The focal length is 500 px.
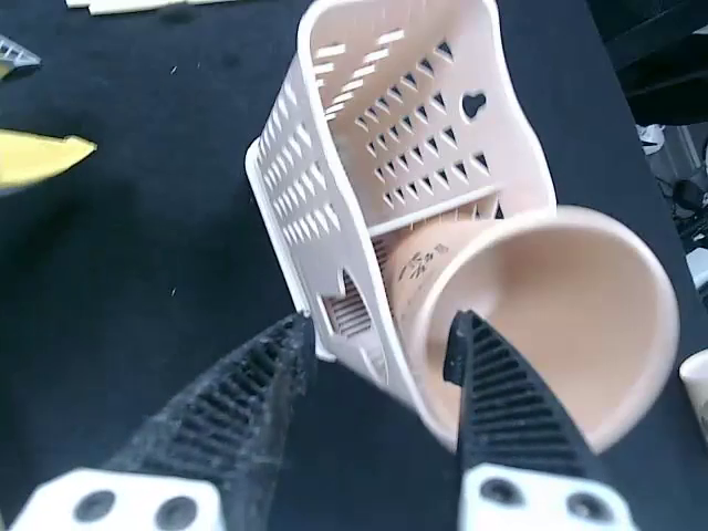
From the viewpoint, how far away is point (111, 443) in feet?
0.92

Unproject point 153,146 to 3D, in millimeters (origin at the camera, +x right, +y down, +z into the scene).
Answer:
(-116, -67, 300)

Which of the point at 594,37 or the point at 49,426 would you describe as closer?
the point at 49,426

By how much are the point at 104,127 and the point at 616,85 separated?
38.2cm

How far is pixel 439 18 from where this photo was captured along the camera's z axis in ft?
0.65

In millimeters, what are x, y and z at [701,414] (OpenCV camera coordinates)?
(271, 119, 384)

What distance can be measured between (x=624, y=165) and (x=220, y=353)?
0.34 m

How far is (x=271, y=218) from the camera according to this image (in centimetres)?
30.2

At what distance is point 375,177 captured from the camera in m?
0.31

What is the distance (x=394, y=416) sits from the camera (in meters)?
0.33

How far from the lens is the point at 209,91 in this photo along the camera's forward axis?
0.31m

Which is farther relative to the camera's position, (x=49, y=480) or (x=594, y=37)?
(x=594, y=37)

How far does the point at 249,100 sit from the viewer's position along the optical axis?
0.32m

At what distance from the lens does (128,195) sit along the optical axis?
29.4 centimetres

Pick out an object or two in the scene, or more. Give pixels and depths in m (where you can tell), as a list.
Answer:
- cup [564, 299]
- table [134, 254]: 0.292 m
- perforated plastic basket [364, 166]: 0.312 m

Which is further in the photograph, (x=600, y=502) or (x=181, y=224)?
(x=181, y=224)

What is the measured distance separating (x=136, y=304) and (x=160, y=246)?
1.43 inches

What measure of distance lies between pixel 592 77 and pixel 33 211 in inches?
15.95
